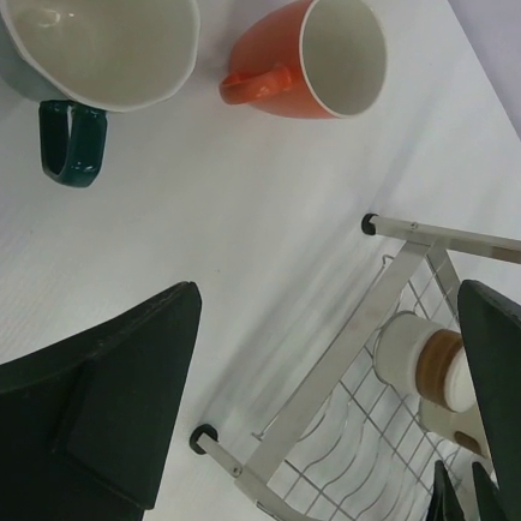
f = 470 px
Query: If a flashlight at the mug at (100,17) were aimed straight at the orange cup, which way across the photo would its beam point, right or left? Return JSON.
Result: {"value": "right"}
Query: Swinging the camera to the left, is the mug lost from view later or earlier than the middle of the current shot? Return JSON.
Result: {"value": "later"}
